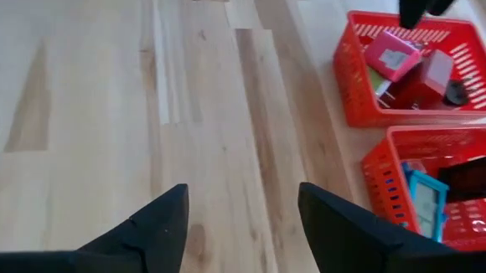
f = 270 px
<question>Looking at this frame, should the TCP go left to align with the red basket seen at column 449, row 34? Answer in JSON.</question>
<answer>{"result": false}</answer>
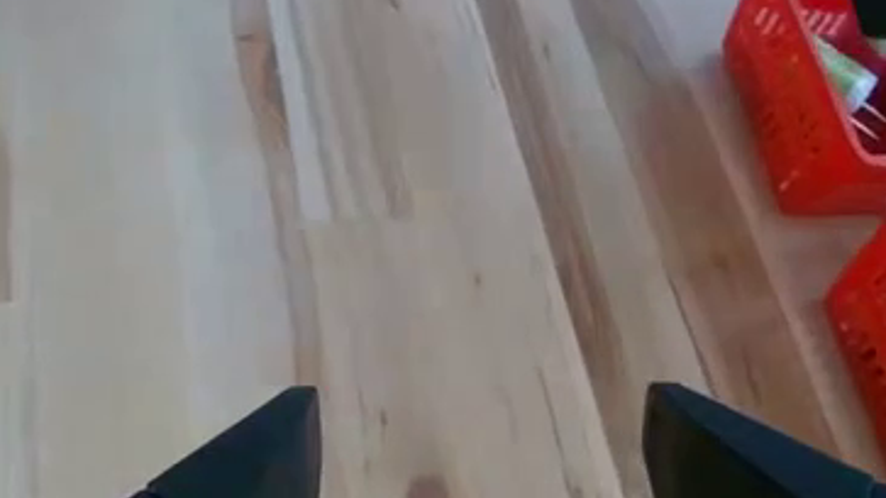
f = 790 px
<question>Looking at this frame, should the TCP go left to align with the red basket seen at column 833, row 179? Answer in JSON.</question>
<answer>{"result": false}</answer>
